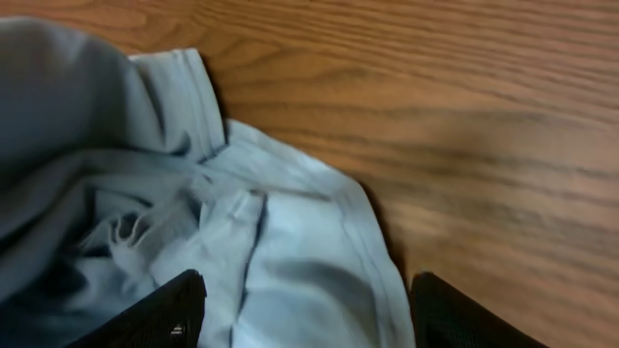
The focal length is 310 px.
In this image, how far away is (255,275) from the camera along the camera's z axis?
171mm

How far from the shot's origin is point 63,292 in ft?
0.632

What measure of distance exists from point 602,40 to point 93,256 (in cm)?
28.1

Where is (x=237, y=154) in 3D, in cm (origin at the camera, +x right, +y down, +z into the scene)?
(-4.2, -1.1, 19.1)

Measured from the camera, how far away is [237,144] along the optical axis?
0.631 ft

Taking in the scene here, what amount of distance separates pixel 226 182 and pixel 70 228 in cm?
10.3

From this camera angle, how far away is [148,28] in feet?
0.783

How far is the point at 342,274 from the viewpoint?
0.155 metres

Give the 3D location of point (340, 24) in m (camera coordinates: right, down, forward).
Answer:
(0.019, -0.080, 0.170)

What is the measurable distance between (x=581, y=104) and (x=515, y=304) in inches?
3.31

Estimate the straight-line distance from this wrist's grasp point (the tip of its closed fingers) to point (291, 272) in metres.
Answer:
0.070

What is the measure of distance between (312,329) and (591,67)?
0.533ft

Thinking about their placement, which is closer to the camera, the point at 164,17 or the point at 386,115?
the point at 386,115

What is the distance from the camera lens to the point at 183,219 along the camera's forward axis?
19.1cm

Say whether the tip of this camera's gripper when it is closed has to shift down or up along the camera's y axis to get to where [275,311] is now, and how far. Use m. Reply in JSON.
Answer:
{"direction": "down", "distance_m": 0.037}

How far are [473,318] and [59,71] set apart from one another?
0.206 m

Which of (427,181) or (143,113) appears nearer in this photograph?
(427,181)

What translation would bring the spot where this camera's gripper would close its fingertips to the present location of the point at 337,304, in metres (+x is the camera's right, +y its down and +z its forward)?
(0.015, 0.029, 0.055)

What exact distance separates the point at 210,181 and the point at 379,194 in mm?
102

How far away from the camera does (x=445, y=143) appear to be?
143mm

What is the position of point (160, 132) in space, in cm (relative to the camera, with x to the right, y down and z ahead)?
(-9.1, -2.5, 19.4)

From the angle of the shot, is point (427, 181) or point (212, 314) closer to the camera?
point (427, 181)

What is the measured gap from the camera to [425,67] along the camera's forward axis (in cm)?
14.9

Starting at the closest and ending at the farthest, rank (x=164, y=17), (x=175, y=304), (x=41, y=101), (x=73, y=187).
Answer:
(x=175, y=304), (x=41, y=101), (x=73, y=187), (x=164, y=17)

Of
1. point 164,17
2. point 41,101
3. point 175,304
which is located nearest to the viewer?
point 175,304

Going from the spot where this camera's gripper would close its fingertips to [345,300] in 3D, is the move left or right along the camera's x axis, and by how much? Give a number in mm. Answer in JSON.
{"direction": "right", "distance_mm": 19}

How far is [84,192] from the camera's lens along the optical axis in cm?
19.3
